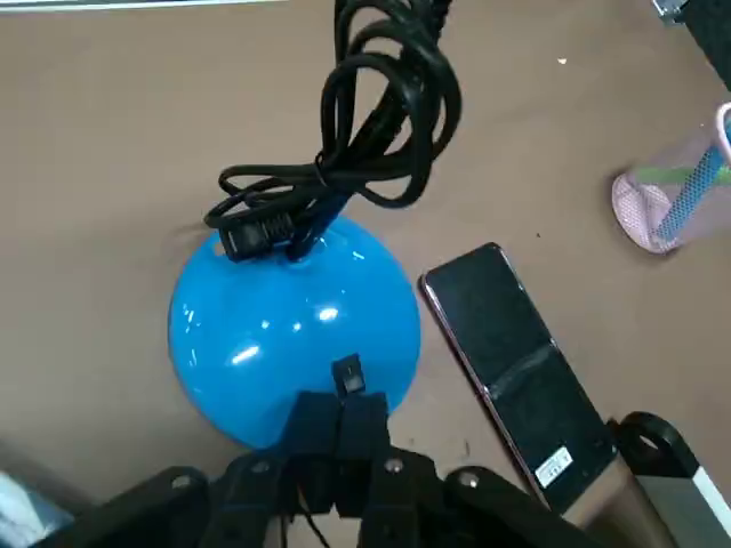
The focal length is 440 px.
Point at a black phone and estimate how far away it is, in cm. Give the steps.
Location: (556, 436)
Opposite edges: (454, 259), (586, 487)
Size in the image = √((586 - 454)² + (487 - 259)²) = 263 px
Physical size ≈ 16.8 cm
Depth = focal length × physical size / size in the image = 440 × 16.8 / 263 = 28.1 cm
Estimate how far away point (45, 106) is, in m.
0.234
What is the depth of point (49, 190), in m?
0.222
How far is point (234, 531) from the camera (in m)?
0.079
